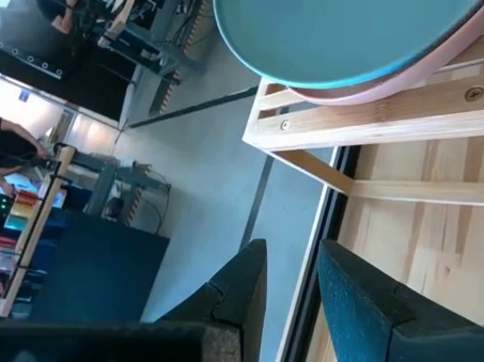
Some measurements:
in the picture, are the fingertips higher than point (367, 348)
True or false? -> True.
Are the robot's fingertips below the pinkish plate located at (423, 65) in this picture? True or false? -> True.
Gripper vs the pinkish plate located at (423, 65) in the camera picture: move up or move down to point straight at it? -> Up.
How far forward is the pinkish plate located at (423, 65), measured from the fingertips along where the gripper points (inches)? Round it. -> 4 in.
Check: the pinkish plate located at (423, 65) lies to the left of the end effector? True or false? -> False.
